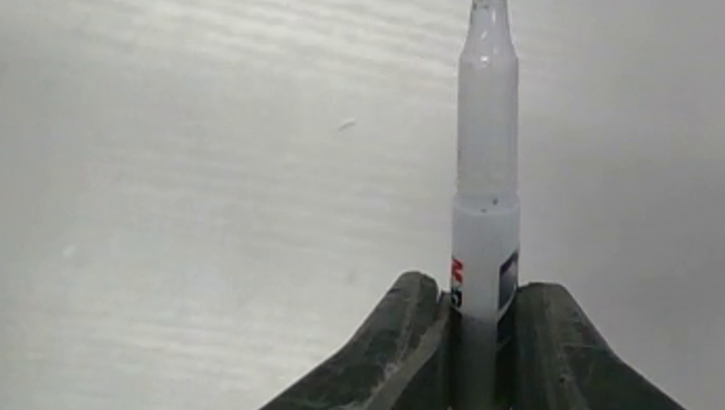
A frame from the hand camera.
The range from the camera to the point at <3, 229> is 293 millimeters.
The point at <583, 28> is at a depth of 263 millimeters.
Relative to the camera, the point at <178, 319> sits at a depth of 288 millimeters.
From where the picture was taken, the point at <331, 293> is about 281 millimeters away.
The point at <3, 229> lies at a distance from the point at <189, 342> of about 66 millimeters.
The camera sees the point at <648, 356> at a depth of 269 millimeters.
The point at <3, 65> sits 288 millimeters from the camera.
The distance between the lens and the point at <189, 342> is 289 millimeters.
